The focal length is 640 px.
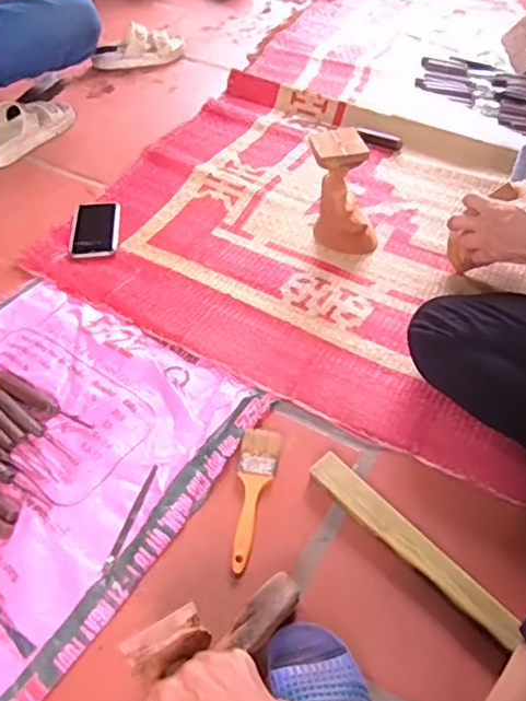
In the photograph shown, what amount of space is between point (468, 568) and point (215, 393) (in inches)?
14.93

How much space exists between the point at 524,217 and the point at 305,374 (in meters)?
0.35

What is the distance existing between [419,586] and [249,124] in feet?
3.23

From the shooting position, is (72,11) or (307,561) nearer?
(307,561)

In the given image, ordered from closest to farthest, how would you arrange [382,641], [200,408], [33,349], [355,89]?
[382,641] < [200,408] < [33,349] < [355,89]

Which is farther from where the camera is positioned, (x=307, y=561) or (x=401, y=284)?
(x=401, y=284)

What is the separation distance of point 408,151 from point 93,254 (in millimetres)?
642

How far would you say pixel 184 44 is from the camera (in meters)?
1.55

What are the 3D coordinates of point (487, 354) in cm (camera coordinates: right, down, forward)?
(27.0, 0.5, 75.5)

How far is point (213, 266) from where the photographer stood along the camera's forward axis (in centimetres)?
103.5

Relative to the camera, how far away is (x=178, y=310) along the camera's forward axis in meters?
0.97

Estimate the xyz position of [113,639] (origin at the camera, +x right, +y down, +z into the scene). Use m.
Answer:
(-0.155, 0.299, 0.676)

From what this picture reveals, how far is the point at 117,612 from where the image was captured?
2.267 ft

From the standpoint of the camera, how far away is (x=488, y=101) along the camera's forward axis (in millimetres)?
1313

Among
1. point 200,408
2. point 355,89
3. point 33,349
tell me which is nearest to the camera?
point 200,408

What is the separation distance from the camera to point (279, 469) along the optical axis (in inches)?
30.92

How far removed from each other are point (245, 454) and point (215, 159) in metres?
0.67

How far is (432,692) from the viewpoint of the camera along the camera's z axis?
0.62 m

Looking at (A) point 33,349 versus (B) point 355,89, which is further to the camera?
(B) point 355,89

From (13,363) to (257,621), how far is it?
513mm

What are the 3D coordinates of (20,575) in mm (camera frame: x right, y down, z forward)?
(-267, 248, 721)

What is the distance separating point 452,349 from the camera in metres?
0.77

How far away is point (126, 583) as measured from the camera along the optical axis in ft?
2.32
